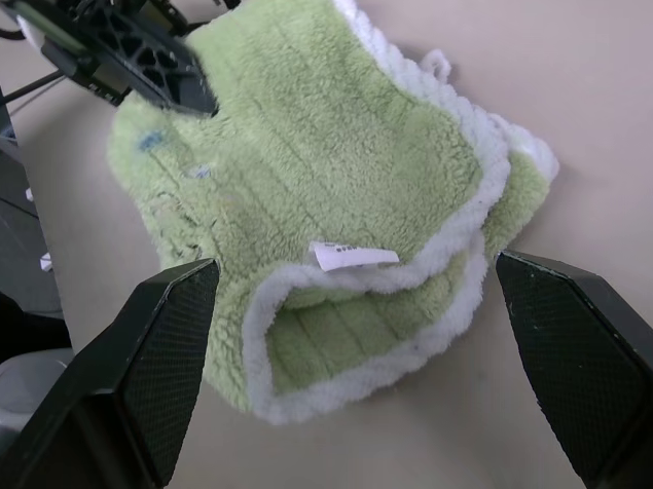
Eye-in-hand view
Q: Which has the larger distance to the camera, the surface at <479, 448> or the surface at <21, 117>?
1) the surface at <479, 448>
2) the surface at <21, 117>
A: 2)
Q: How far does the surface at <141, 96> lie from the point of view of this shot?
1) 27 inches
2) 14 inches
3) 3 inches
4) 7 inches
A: 4)
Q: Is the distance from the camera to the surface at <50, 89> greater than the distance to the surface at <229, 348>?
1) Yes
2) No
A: 1)
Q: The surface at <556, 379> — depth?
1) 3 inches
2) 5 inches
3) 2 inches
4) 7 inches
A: 1)
